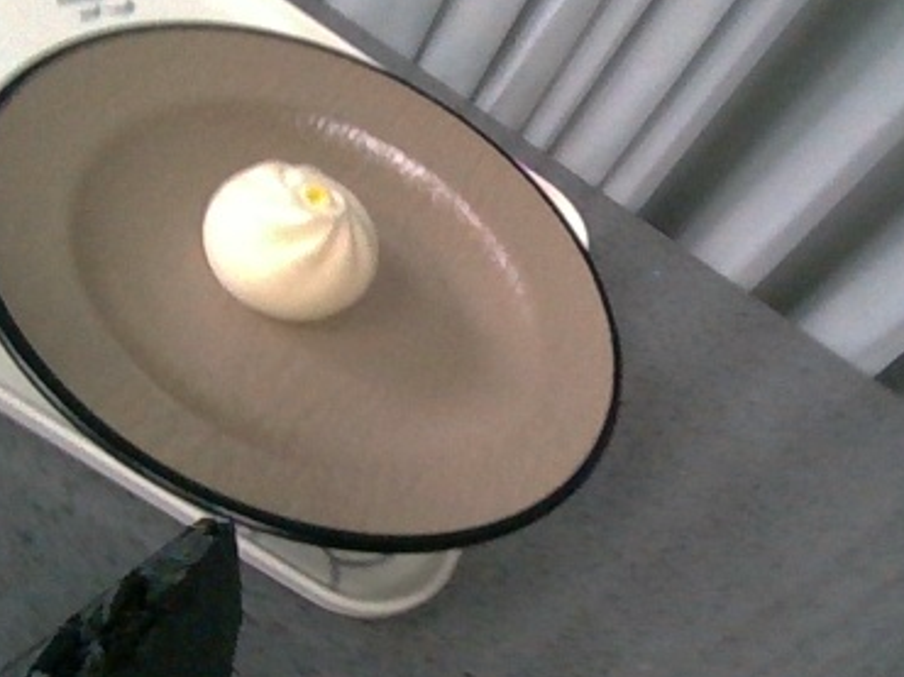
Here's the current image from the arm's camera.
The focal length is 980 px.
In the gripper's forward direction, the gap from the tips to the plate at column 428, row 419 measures two hundred five millimetres.
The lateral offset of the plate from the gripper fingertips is forty-six millimetres to the left.
